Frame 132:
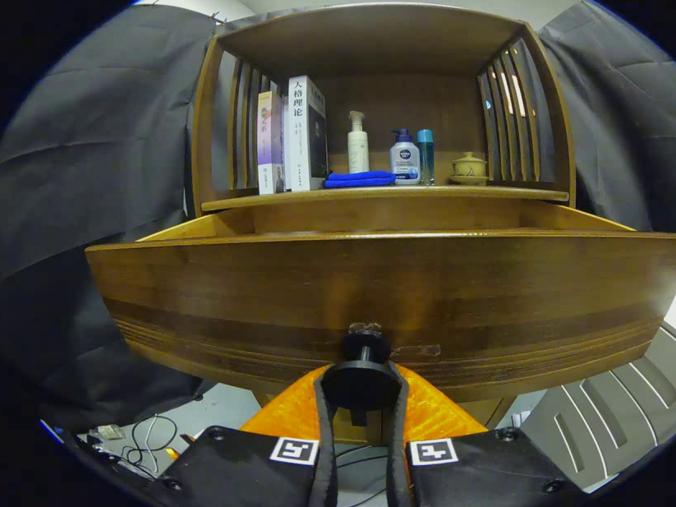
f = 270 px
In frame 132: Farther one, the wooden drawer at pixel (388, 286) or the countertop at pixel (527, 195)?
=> The countertop.
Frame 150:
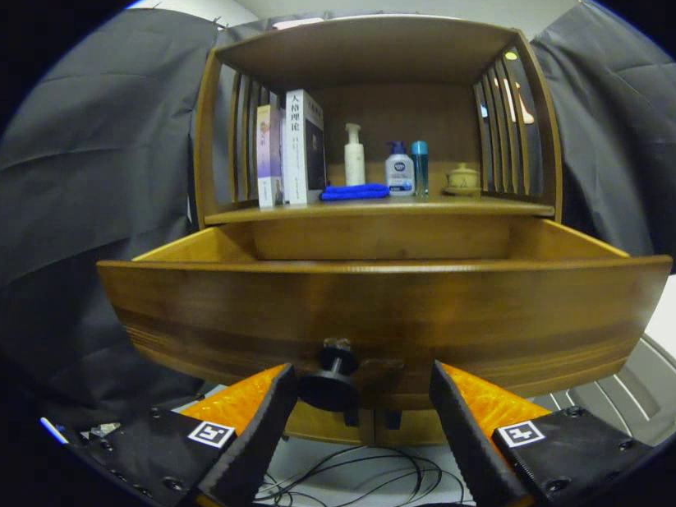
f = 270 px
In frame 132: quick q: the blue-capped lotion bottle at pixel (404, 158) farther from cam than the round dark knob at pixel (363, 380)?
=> Yes.
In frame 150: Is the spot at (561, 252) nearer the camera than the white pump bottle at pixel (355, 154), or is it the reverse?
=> The spot at (561, 252).
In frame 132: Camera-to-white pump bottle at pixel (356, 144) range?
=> 54.0 cm.
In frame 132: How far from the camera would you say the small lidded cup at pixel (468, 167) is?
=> 49.7 cm.
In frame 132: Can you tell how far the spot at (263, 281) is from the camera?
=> 13.6 cm.
